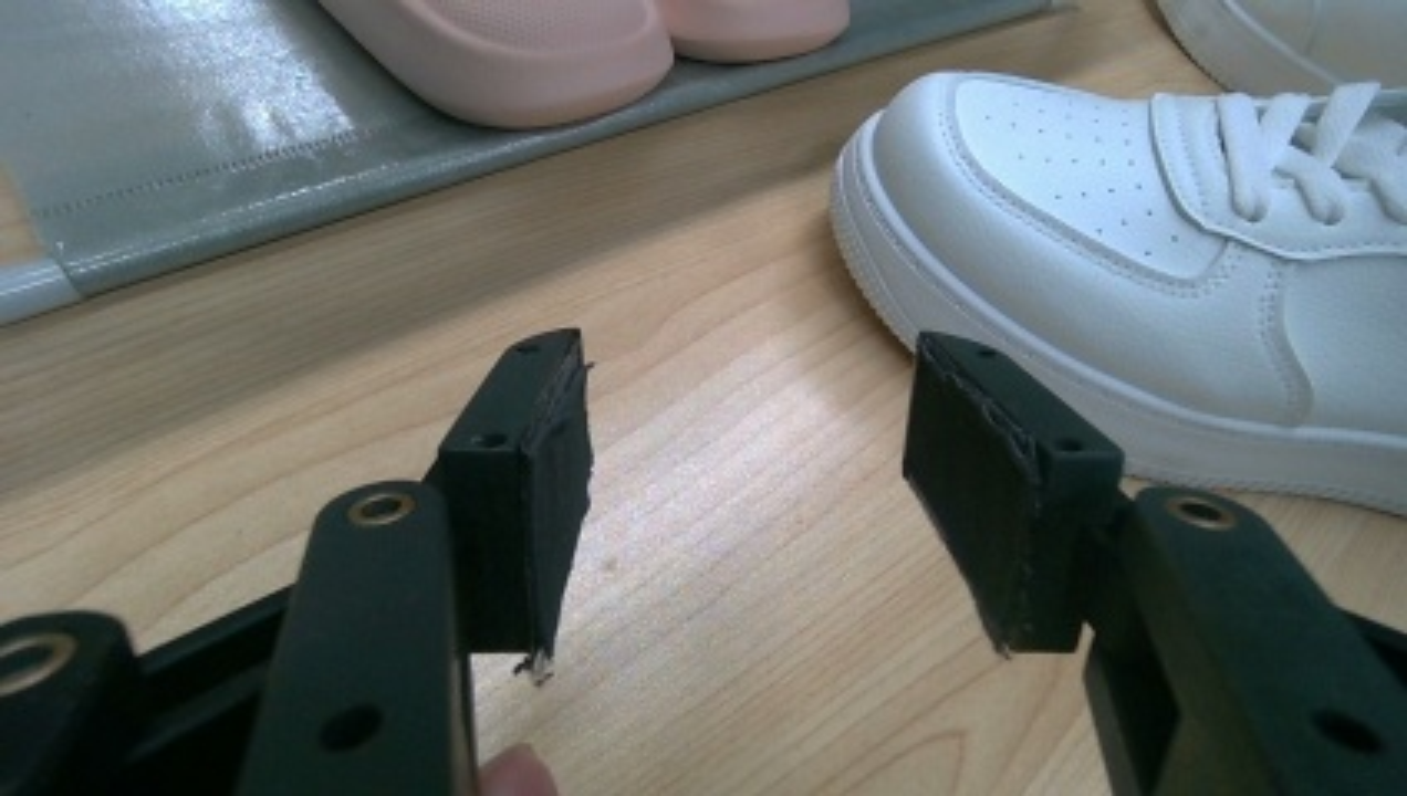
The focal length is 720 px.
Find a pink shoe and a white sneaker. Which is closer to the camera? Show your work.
Pink shoe: at (516, 61), depth ~ 20.3 cm
White sneaker: at (1156, 240), depth ~ 17.8 cm
Comparison: 17.8 < 20.3
Answer: white sneaker
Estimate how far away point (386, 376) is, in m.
0.176
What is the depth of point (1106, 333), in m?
0.182
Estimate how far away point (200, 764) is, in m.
0.063
